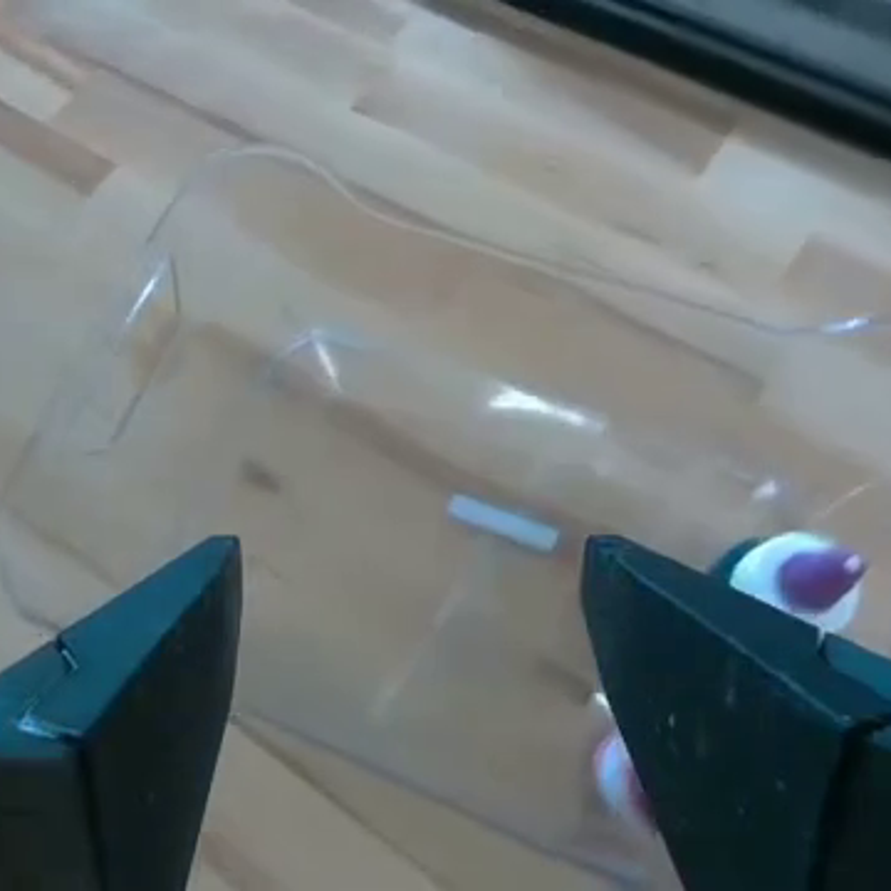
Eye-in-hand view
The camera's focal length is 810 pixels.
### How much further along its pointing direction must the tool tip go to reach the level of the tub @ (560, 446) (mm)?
217

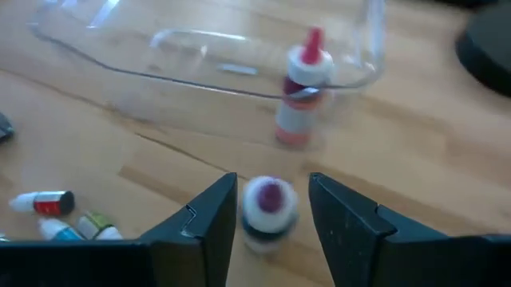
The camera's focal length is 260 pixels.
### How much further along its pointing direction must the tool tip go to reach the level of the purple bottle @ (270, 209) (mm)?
13

